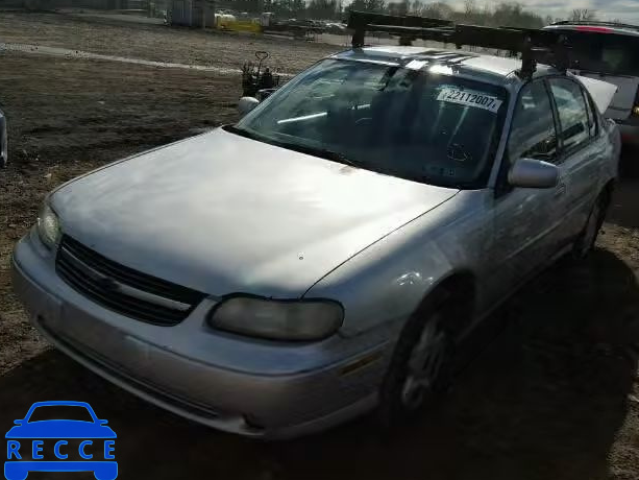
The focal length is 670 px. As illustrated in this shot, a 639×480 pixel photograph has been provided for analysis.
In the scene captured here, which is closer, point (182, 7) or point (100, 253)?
point (100, 253)

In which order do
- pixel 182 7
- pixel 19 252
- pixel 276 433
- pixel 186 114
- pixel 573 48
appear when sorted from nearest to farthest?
pixel 276 433 < pixel 19 252 < pixel 573 48 < pixel 186 114 < pixel 182 7

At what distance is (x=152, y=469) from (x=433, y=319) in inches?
51.4

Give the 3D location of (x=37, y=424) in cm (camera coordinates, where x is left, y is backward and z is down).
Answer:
(119, -280, 78)

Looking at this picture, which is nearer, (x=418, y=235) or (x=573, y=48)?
(x=418, y=235)

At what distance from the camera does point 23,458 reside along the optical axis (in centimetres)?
264

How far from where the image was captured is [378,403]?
2680 millimetres

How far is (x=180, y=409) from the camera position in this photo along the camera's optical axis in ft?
8.02

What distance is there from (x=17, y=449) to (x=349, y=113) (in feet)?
7.72

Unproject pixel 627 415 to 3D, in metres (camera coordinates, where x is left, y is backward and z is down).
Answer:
(-1.53, -3.30, 0.87)

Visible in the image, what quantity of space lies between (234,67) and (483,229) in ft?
57.6

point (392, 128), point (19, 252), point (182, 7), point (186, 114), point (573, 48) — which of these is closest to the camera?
point (19, 252)

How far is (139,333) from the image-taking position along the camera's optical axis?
7.95ft

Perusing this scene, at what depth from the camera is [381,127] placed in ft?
11.8

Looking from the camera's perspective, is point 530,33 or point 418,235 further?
point 530,33

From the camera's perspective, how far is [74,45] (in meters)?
22.1

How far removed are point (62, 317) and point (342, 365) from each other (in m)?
1.16

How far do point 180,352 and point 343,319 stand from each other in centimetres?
58

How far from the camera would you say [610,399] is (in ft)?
11.2

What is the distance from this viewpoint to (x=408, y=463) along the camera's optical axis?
9.17ft

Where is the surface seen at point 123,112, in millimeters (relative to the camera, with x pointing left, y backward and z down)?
(2932, -9974, -1910)

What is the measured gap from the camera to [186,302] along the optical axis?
2405 millimetres

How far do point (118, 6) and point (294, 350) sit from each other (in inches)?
2772
